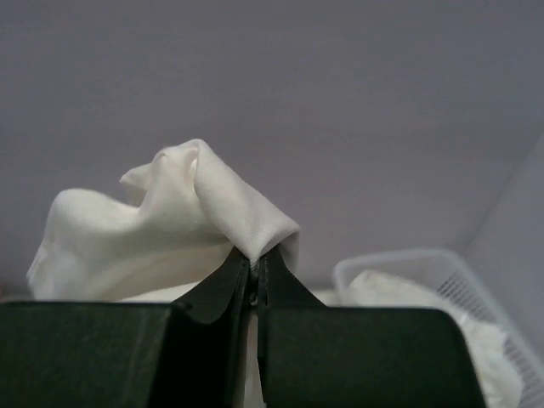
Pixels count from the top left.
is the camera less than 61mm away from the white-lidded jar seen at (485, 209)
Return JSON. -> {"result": null}
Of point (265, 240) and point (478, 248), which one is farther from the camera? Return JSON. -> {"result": "point (478, 248)"}
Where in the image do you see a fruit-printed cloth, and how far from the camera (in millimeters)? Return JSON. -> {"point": null, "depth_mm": null}
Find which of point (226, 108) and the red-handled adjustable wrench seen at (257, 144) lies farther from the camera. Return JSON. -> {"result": null}
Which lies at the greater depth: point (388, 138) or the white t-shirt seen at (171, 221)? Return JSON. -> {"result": "point (388, 138)"}
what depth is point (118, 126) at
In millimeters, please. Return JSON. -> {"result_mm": 450}
